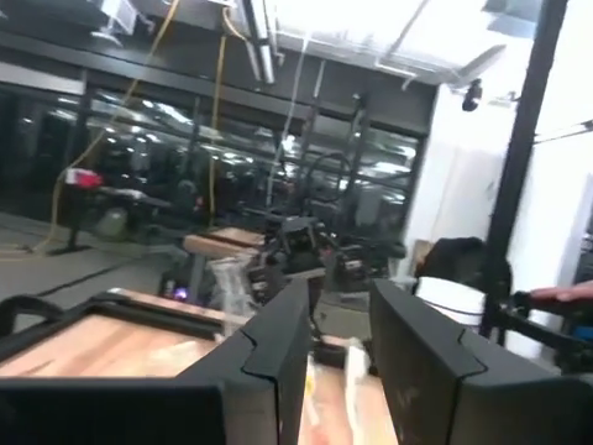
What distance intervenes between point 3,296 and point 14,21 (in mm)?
3584

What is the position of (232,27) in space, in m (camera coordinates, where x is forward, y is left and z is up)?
(4.824, 0.760, 2.333)

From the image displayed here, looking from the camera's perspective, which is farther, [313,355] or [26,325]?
[313,355]

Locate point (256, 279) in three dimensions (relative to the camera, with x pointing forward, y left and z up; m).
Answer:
(0.633, 0.063, -0.091)

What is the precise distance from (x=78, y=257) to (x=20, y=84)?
226.0 cm

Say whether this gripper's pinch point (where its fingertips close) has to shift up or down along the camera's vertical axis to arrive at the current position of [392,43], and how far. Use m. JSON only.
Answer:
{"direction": "up", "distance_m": 2.065}

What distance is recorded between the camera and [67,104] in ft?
15.79

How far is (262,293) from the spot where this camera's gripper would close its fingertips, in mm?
537

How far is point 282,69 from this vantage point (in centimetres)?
513.5

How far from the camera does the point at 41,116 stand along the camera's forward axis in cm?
478.5

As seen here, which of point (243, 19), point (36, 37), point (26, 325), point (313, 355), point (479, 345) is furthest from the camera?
point (36, 37)

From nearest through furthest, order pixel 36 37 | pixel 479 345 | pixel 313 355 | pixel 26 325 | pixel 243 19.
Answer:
pixel 479 345, pixel 26 325, pixel 313 355, pixel 243 19, pixel 36 37

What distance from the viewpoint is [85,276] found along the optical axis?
3.75 m

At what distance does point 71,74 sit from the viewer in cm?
479.0

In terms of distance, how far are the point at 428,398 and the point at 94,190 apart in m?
4.82

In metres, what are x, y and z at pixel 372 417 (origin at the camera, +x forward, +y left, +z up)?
(0.597, -0.115, -0.295)

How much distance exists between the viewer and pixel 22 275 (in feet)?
11.19

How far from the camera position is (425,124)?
5.19 m

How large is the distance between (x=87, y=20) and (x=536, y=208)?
5.57 meters

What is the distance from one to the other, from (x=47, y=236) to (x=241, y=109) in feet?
9.00

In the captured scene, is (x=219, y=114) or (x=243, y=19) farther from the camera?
(x=219, y=114)

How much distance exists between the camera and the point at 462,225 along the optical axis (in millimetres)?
5045

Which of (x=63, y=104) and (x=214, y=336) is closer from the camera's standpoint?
(x=214, y=336)

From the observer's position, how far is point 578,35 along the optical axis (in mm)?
2877

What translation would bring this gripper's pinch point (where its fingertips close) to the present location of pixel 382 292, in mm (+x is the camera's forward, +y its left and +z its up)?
(-13, -8, 3)

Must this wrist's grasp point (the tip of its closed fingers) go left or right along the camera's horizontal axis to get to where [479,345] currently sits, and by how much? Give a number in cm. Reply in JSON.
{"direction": "right", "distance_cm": 1.9}

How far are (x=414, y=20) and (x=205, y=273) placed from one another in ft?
11.12
